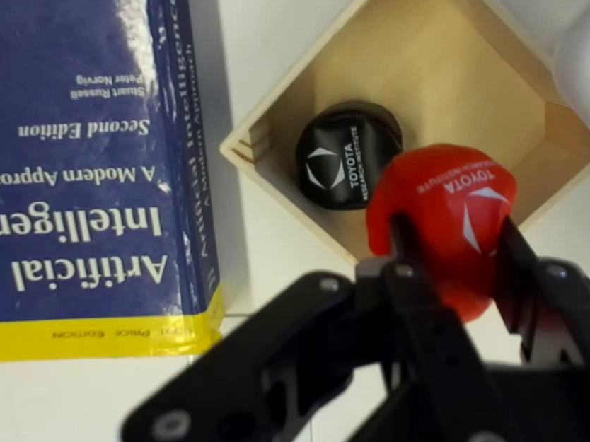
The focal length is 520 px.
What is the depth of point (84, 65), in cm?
24.1
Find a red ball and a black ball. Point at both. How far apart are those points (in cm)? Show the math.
Red ball: pixel (452, 196), depth ≈ 15.3 cm
Black ball: pixel (343, 161), depth ≈ 23.5 cm
Gap in the image plane ≈ 3.7 cm
Depth gap = 23.5 - 15.3 = 8.2 cm
Distance = sqrt(gap in the image plane^2 + depth gap^2) = sqrt(3.7^2 + 8.2^2) = 9.0 cm
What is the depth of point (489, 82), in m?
0.28
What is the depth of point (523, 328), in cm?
13.8
